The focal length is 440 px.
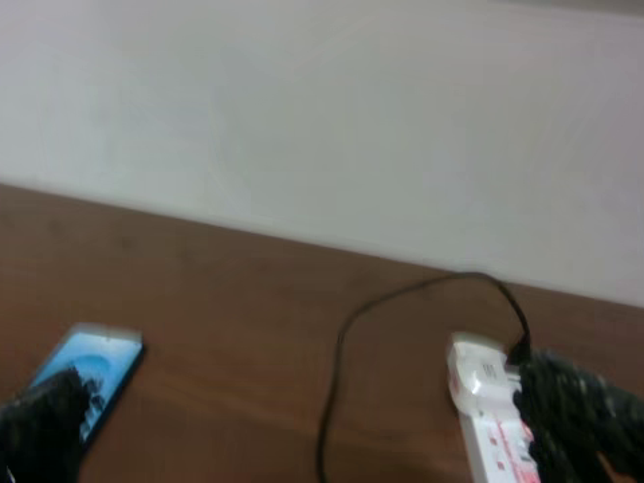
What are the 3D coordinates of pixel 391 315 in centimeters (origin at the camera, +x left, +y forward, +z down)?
(-8.3, 53.6, 9.0)

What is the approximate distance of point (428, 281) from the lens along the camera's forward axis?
627mm

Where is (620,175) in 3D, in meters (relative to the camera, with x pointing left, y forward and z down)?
(-0.379, 0.580, -0.085)

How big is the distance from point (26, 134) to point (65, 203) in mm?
125

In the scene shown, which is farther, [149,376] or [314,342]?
[314,342]

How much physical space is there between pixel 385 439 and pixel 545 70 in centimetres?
45.8

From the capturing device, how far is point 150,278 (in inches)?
20.82

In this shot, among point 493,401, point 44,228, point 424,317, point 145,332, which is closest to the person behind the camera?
point 493,401

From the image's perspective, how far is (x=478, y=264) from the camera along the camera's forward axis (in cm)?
65.8

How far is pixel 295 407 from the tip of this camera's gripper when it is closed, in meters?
0.32

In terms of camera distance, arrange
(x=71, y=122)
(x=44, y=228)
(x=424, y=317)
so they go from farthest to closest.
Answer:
(x=71, y=122) > (x=44, y=228) > (x=424, y=317)

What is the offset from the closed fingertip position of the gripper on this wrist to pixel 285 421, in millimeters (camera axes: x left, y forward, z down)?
(25, 278, 121)

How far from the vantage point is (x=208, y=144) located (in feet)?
2.06

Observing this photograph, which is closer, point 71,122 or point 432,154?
point 432,154

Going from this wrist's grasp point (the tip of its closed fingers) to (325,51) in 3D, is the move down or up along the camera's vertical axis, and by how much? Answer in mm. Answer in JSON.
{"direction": "up", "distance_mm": 277}

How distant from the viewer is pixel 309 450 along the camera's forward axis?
353 mm

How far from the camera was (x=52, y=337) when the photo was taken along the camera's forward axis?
41.3cm

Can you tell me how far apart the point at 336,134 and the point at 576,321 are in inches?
15.82

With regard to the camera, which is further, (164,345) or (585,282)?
(585,282)

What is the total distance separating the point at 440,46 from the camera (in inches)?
21.16

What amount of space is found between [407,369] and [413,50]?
378mm

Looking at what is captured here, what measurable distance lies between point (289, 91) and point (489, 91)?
0.830ft

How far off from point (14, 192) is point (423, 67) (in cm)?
65.9

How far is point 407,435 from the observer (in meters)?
0.38

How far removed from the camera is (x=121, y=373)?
1.232ft

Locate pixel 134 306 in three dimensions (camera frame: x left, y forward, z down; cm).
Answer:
(21.0, 47.4, 7.3)

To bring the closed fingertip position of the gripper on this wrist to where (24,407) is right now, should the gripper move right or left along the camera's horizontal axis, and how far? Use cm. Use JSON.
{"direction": "left", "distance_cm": 4.5}
